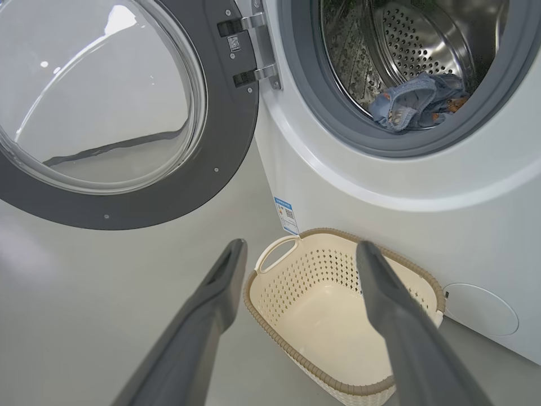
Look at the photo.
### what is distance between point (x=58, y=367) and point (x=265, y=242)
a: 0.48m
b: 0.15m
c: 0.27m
a

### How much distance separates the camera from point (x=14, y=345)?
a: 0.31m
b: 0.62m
b

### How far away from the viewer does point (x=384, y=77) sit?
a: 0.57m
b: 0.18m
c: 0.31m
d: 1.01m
a

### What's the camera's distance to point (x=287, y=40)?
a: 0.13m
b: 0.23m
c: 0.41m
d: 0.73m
c

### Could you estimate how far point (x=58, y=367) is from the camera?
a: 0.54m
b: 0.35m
a

